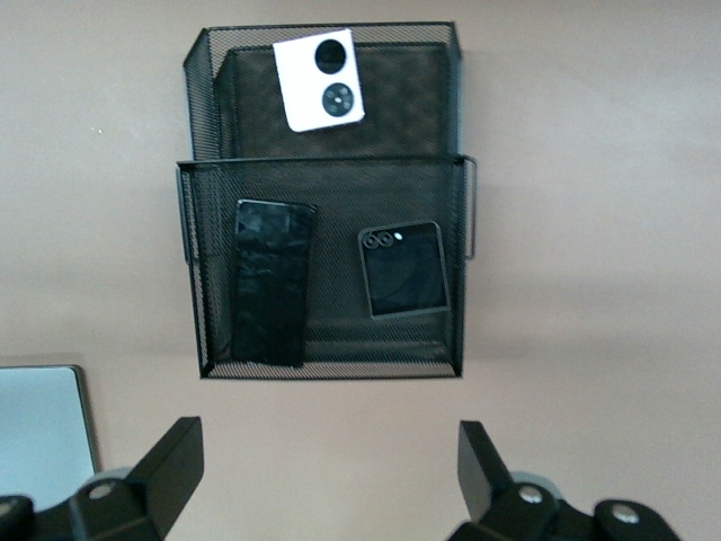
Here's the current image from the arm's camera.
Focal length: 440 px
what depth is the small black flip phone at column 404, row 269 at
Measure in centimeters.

Around 38.9 centimeters.

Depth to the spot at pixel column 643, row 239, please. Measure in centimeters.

Around 51.4 centimeters.

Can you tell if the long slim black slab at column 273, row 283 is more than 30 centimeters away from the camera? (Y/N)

Y.

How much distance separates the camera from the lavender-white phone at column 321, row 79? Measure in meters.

Around 0.419 meters.

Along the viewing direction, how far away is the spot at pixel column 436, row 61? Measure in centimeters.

Around 48.6 centimeters.

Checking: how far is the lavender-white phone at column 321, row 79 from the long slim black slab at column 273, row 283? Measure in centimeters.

Around 20.2 centimeters.

